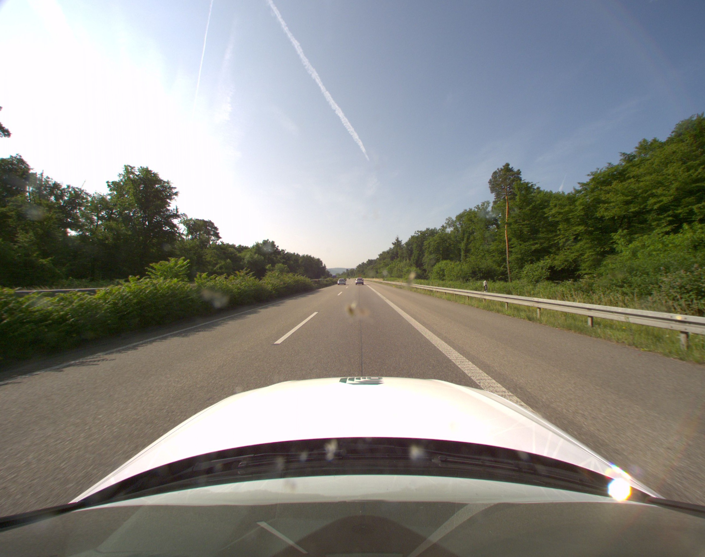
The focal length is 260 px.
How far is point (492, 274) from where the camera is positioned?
40.1 m

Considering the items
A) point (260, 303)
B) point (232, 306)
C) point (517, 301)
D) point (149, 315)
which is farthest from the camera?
point (260, 303)

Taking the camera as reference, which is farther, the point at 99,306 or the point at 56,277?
the point at 56,277

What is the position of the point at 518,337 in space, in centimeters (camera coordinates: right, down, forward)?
(394, 147, 646)

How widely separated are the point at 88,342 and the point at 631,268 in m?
17.4

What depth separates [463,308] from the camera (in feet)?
40.6

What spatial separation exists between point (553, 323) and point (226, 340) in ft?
30.4

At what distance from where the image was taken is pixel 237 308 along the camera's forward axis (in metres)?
13.9

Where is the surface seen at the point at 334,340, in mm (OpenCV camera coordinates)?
(-560, 1533, 6458)

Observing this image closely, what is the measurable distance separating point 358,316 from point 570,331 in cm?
658

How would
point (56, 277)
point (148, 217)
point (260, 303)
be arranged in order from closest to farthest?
point (260, 303) < point (56, 277) < point (148, 217)

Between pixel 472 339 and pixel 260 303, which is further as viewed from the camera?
pixel 260 303

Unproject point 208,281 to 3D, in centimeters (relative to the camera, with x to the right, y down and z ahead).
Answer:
(-654, 21, 1157)

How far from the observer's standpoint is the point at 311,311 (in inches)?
487

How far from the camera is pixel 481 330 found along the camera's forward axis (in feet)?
24.4

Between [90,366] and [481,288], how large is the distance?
1665 centimetres

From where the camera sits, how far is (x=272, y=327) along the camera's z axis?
334 inches

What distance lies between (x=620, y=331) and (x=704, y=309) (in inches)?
147

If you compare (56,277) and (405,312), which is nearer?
(405,312)

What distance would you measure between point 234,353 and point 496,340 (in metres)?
5.90

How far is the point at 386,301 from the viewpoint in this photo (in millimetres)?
17028

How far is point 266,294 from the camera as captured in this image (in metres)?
17.3

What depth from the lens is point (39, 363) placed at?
5.16 meters
